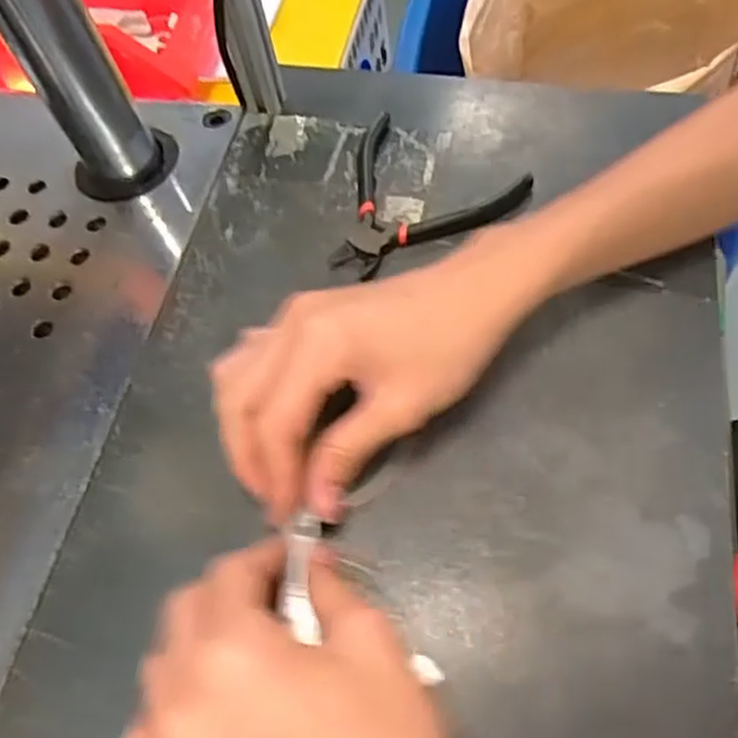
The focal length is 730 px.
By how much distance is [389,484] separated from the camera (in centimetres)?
34.5

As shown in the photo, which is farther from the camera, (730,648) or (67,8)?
(67,8)

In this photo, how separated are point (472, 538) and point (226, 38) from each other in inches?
12.51

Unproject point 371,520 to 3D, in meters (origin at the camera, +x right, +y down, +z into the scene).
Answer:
(0.003, 0.069, 0.337)

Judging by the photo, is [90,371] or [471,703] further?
[90,371]

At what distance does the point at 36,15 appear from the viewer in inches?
14.52

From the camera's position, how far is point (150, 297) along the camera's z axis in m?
0.415

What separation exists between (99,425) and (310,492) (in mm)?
125

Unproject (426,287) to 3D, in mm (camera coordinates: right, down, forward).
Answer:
(27, -36, 319)

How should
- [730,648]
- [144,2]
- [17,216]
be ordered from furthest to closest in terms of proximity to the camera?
[144,2]
[17,216]
[730,648]

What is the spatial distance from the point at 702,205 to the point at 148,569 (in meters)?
0.312

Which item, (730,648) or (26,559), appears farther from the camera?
(26,559)

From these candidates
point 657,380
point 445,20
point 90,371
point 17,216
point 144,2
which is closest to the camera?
point 657,380

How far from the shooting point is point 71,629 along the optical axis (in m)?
0.333

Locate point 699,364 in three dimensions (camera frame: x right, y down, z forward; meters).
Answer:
(0.166, -0.002, 0.347)

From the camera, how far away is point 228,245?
0.428 m

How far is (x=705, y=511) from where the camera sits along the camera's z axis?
31.6 centimetres

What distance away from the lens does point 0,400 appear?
0.400m

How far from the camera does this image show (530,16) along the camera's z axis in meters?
0.904

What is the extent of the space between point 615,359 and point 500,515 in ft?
0.328

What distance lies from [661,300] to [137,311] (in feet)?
0.927

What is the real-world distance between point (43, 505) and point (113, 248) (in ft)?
0.512

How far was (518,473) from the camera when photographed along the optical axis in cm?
33.7
